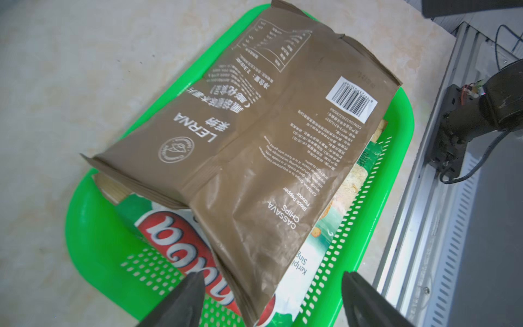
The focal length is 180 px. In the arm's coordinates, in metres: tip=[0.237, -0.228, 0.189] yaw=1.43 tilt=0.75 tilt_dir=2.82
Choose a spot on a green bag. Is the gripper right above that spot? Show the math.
Green bag: at (175, 241)
Going straight down, the gripper lands at: (255, 257)
Error right in the image ≈ -0.064 m
Error up in the image ≈ 0.011 m
Image right, in the arm's axes = (cos(yaw), sin(yaw)) = (cos(1.43), sin(1.43)) = (0.140, 0.990)
Image up, in the arm's axes = (-sin(yaw), cos(yaw)) = (-0.990, 0.140)
Move = error right × image right + error up × image up = -0.064 × (0.140, 0.990) + 0.011 × (-0.990, 0.140) = (-0.020, -0.062) m
New position = tip + move = (0.237, -0.228) + (-0.020, -0.062) = (0.217, -0.290) m
Distance to move = √((-0.020)² + (-0.062)²) = 0.065 m
Lined up (within 0.02 m)? 0.065 ≥ 0.02, so no
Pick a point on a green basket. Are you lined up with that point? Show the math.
Green basket: at (85, 226)
Going straight down, the gripper lands at: (255, 257)
Error right in the image ≈ -0.147 m
Error up in the image ≈ 0.022 m
Image right, in the arm's axes = (cos(yaw), sin(yaw)) = (cos(1.43), sin(1.43)) = (0.140, 0.990)
Image up, in the arm's axes = (-sin(yaw), cos(yaw)) = (-0.990, 0.140)
Move = error right × image right + error up × image up = -0.147 × (0.140, 0.990) + 0.022 × (-0.990, 0.140) = (-0.042, -0.142) m
New position = tip + move = (0.237, -0.228) + (-0.042, -0.142) = (0.195, -0.370) m
Distance to move = √((-0.042)² + (-0.142)²) = 0.148 m
Lined up (within 0.02 m)? 0.148 ≥ 0.02, so no
